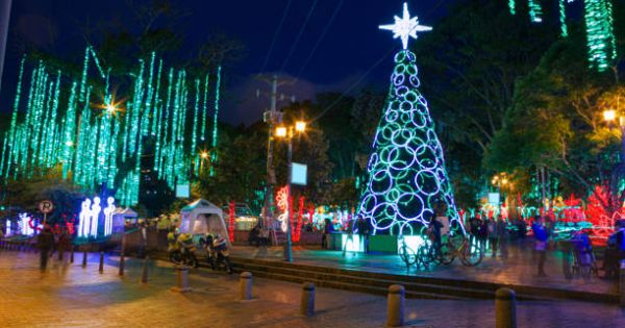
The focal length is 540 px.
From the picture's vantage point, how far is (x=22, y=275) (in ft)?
52.0

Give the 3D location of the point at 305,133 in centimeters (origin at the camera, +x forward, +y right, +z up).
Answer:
(3938, -50, 222)

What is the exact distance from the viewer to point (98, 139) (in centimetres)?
3550

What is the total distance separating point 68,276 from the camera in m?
15.8

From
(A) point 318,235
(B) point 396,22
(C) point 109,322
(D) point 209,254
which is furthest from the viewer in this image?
(A) point 318,235

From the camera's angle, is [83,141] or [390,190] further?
[83,141]

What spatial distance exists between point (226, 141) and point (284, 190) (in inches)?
451

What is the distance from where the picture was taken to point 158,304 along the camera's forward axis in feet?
35.4

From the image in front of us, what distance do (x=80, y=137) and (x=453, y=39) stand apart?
25161mm

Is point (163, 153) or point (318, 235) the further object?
point (163, 153)

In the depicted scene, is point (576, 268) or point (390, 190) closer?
point (576, 268)

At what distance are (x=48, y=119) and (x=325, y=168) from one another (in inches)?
774

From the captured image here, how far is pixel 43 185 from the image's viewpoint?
3488cm

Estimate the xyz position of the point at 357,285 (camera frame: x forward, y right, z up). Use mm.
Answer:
(13500, 1143, -3075)

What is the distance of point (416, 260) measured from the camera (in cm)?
1477

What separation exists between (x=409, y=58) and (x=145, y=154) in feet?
90.4

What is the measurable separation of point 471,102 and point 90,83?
2532cm

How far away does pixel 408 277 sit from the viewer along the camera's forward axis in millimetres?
13148

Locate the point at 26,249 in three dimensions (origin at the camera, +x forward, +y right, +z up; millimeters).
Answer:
(29625, -15833, -4730)

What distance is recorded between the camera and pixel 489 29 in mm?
32656

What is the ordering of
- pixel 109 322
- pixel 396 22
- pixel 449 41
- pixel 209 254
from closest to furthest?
pixel 109 322
pixel 209 254
pixel 396 22
pixel 449 41

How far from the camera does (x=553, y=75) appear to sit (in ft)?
75.2

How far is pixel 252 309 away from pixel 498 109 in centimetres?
2887
